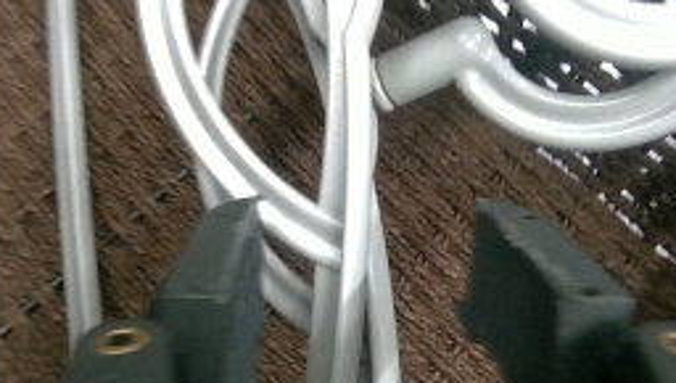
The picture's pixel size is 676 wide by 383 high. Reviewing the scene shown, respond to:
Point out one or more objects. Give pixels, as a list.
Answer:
- basket hangers (347,157)

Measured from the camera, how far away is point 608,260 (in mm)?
202

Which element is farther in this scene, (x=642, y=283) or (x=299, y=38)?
(x=299, y=38)

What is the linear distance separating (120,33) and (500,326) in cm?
18.2

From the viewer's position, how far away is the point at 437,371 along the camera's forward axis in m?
0.186

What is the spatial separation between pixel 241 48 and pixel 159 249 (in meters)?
0.082

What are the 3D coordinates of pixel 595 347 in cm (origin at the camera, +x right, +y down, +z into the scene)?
(3.3, 2.0, 7.4)

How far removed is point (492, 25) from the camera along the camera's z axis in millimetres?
192

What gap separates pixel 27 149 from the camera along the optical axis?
19.7 centimetres

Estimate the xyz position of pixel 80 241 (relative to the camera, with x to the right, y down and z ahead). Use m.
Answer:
(-0.086, 0.017, 0.187)

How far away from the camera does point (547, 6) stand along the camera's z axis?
0.369 ft

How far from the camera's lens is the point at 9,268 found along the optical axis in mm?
185

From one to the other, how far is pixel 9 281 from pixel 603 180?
207mm

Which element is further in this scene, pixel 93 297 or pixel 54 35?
pixel 54 35

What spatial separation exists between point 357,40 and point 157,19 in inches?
1.83

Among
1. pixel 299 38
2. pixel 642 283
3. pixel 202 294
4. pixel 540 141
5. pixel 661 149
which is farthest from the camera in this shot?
pixel 299 38

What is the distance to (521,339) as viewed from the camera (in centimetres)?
8.4

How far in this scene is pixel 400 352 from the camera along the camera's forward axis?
188mm
